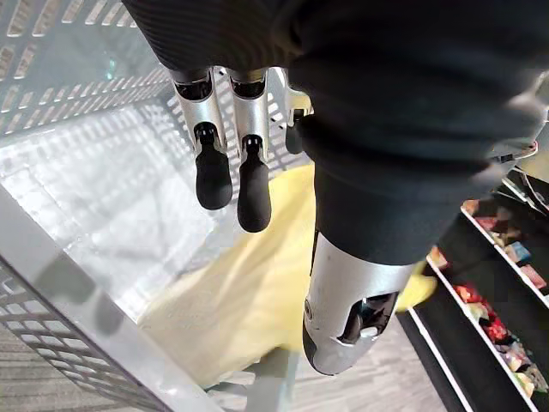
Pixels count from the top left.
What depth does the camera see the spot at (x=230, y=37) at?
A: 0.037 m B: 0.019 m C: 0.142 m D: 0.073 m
D
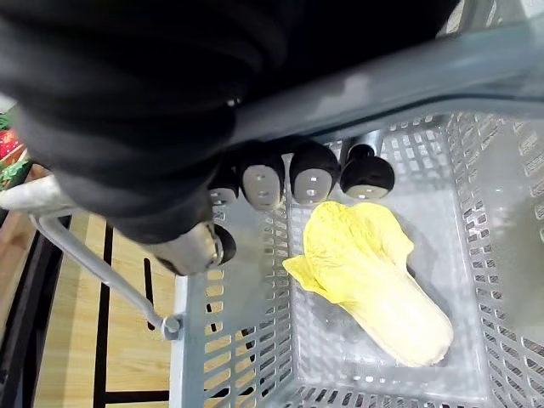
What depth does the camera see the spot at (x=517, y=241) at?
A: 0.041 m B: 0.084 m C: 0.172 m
C
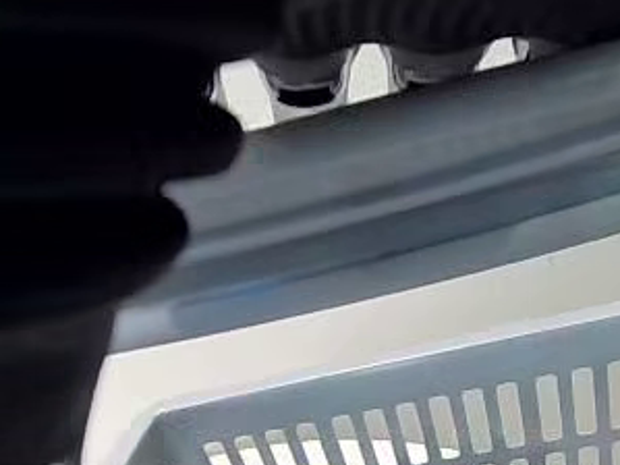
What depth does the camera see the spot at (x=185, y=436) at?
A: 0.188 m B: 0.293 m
B
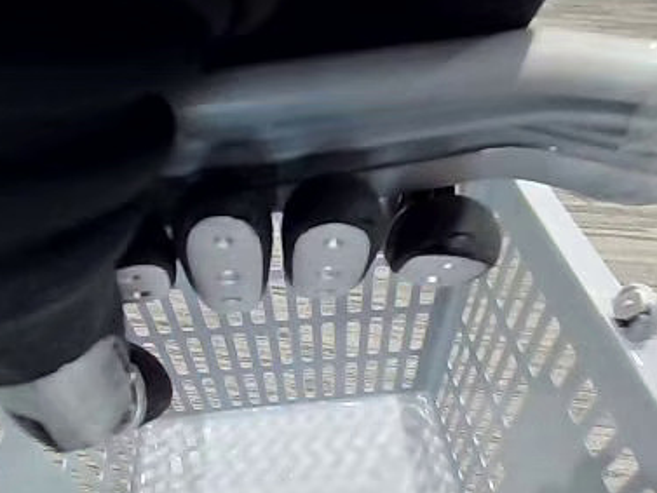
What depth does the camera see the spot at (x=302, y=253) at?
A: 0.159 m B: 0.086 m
B
